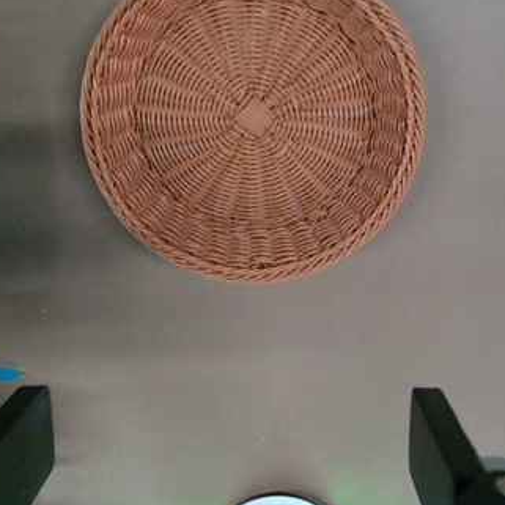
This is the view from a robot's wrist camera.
> From the fingertips, how far forward (along the gripper axis) is the basket at (x=254, y=112) in centimetres?
41.1 centimeters
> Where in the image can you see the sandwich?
not in the image
